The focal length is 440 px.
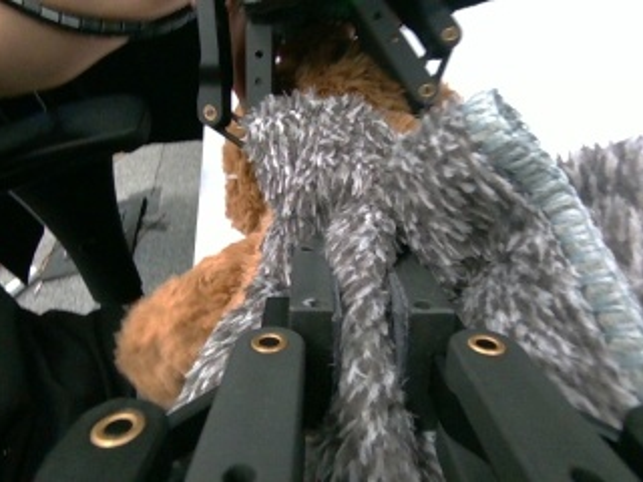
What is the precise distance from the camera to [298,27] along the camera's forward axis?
0.635 feet

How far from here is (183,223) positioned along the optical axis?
54.12 inches

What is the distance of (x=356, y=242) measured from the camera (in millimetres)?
93

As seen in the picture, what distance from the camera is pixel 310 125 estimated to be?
0.132m

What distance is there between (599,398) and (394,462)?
0.040 m

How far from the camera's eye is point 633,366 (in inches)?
3.08

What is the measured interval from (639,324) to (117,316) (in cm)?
42.9

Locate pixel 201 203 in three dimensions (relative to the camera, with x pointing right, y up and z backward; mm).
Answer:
(-95, 30, -345)

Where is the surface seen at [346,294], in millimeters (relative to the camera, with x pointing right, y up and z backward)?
(5, -10, -86)

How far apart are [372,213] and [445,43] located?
0.107m

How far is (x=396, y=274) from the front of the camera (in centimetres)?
8.8

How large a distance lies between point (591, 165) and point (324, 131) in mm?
71

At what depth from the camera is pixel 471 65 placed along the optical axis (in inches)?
16.05

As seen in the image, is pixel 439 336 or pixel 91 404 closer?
pixel 439 336

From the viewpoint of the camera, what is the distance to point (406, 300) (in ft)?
0.257

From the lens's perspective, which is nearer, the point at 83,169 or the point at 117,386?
the point at 117,386

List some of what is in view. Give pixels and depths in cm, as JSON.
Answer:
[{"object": "grey cloth", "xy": [487, 201], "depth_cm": 9.1}]

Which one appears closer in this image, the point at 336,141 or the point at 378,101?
the point at 336,141
